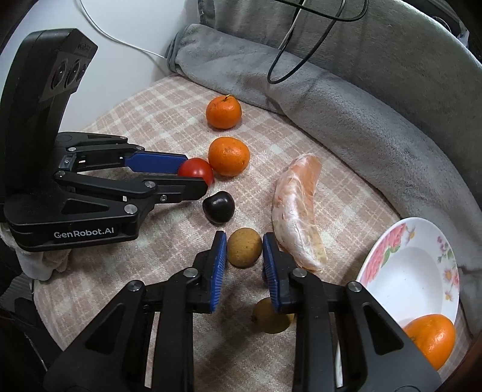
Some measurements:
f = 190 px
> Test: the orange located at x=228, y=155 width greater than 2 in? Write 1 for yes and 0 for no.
0
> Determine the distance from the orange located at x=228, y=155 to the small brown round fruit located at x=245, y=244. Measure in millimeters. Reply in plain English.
A straight line from the orange located at x=228, y=155 to the small brown round fruit located at x=245, y=244 would be 71 mm long.
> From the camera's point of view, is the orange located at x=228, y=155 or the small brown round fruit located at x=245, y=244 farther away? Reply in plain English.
Of the small brown round fruit located at x=245, y=244 and the orange located at x=228, y=155, the camera is farther from the orange.
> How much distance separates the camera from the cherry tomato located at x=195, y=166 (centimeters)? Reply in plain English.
The estimated depth of the cherry tomato located at x=195, y=166 from the camera is 14.6 cm.
